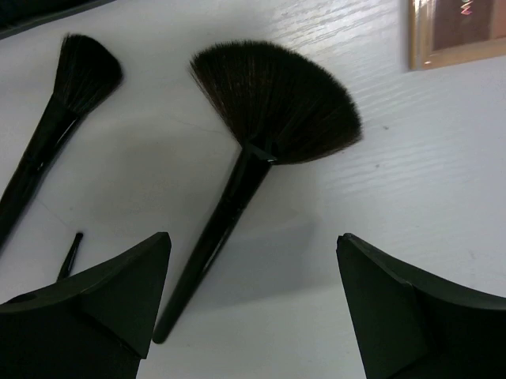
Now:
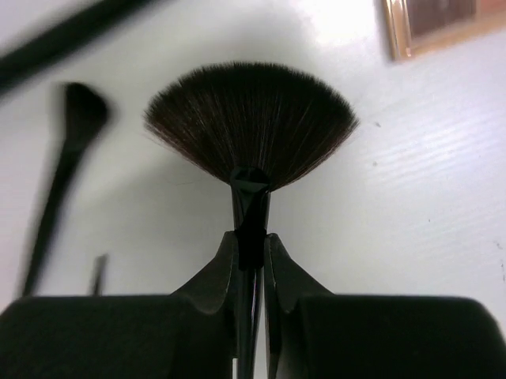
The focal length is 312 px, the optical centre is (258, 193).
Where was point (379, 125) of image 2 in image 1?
[386, 129]
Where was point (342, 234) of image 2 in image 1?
[334, 231]
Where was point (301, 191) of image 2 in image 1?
[302, 184]
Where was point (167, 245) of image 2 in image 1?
[152, 226]
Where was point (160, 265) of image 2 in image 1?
hidden
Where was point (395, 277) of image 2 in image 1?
hidden
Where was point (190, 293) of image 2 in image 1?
on the gripper
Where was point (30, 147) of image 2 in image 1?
[10, 98]
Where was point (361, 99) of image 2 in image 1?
[375, 100]
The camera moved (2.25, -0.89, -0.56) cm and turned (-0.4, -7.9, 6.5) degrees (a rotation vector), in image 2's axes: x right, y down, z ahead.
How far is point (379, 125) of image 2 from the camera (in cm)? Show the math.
Match in image 1: (386, 129)
Lens distortion: small
With the camera's turn undone = (386, 129) rotated by (0.4, 7.9, -6.5) degrees = (431, 105)
Disparity in x = 431 - 379 = 52 px
Pixels from centre = 431 - 258 = 173 px
Depth = (focal length * move right - pixels from centre * move ahead) / disparity = (312 * 2.25 - 173 * (-0.56)) / 52 = (702 - (-96.88)) / 52 = 798.88 / 52 = 15.4 cm
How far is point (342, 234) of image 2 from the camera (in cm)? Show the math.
Match in image 1: (334, 231)
Lens distortion: small
With the camera's turn undone = (334, 231) rotated by (0.4, 7.9, -6.5) degrees = (385, 219)
Disparity in x = 385 - 342 = 43 px
Pixels from centre = 385 - 258 = 127 px
Depth = (focal length * move right - pixels from centre * move ahead) / disparity = (312 * 2.25 - 127 * (-0.56)) / 43 = (702 - (-71.12)) / 43 = 773.12 / 43 = 18.0 cm
